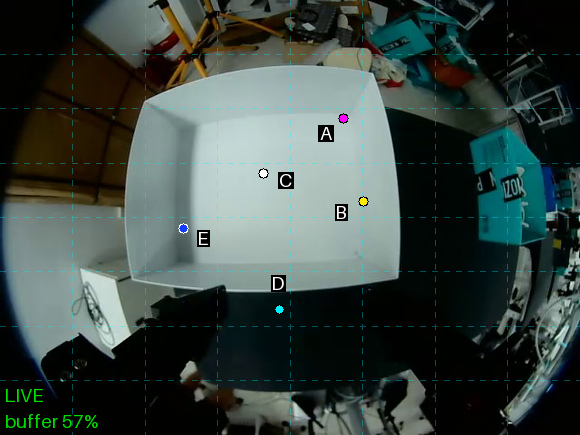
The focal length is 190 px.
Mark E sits 339mm from the camera.
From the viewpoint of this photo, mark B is 317mm away.
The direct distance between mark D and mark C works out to 260mm.
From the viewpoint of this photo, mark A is 339mm away.
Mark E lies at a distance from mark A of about 393mm.
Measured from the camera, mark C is 339mm away.
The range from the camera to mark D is 345mm.
